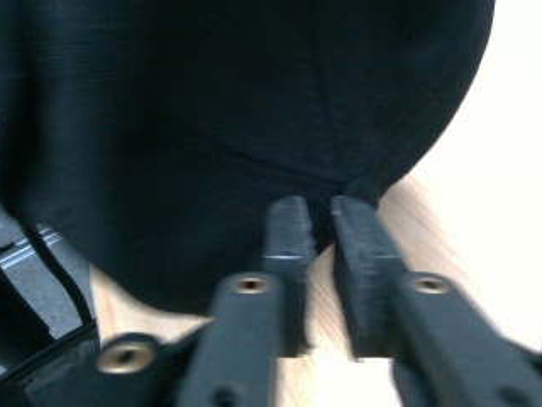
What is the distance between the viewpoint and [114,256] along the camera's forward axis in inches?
3.77

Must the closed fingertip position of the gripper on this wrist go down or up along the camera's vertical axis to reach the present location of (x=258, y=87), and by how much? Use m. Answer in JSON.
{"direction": "up", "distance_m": 0.036}

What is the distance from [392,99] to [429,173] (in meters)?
0.137

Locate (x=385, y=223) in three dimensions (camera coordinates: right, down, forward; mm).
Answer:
(66, 11, 210)

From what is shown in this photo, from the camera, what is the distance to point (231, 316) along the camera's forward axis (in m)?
0.061

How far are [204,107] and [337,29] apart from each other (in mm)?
40

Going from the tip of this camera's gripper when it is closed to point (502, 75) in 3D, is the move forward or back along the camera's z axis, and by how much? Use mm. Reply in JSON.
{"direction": "forward", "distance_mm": 167}

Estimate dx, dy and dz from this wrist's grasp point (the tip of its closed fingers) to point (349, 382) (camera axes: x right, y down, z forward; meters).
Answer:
(0.021, 0.071, 0.046)

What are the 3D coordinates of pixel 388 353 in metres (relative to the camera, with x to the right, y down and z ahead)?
(0.024, 0.031, 0.075)

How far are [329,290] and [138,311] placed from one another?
0.107 metres

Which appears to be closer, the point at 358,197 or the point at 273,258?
the point at 273,258

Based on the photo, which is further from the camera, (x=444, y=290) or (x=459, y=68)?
(x=459, y=68)

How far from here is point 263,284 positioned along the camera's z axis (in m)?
0.070

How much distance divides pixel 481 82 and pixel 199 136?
273 mm

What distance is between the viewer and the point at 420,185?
0.223m

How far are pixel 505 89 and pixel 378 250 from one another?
264mm

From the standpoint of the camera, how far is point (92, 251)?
95 mm

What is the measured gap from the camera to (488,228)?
0.629 ft

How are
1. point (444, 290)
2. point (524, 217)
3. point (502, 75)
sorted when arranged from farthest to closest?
point (502, 75) > point (524, 217) > point (444, 290)

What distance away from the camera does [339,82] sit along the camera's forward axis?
9.9 cm

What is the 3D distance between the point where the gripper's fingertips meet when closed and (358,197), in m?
0.017

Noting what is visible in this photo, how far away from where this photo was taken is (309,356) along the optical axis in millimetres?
169

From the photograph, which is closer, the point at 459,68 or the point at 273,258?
the point at 273,258

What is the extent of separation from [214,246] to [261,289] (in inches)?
1.57

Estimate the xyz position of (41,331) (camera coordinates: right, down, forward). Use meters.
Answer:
(-0.258, 0.144, 0.422)

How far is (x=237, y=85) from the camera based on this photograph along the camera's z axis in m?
0.092

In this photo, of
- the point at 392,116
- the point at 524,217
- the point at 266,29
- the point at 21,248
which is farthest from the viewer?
the point at 21,248
